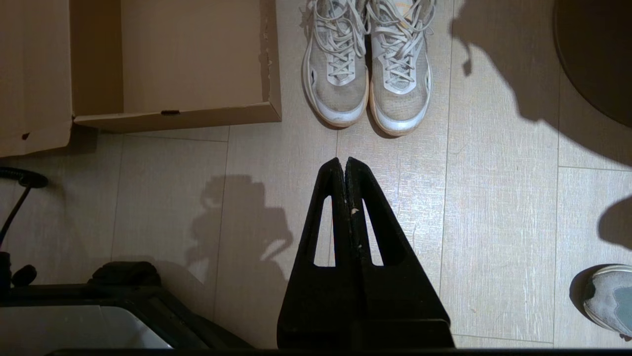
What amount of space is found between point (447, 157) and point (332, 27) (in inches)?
12.13

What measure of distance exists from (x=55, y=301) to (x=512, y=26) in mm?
823

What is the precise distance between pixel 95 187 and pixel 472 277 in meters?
0.729

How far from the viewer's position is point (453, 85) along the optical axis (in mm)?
593

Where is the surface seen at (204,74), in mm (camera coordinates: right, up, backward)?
(-217, 199, -608)

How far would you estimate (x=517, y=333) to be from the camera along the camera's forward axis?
57.0 cm

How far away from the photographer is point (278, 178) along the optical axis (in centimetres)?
59.7

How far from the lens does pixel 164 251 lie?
0.596m

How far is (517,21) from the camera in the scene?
594mm

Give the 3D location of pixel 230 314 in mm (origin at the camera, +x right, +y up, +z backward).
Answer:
(-160, -250, -585)

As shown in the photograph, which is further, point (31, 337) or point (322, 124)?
point (322, 124)

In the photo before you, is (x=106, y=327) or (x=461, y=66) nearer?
(x=106, y=327)

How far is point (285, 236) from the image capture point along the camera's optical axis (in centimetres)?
59.1

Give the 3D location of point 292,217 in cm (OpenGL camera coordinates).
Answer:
(-4.6, -7.2, -59.2)

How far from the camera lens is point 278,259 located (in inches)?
23.17

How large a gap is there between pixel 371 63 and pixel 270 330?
1.689 feet

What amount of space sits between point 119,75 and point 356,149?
1.557 feet

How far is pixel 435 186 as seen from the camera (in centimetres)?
58.6

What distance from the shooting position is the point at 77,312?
13.77 inches

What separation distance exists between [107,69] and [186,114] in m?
0.212
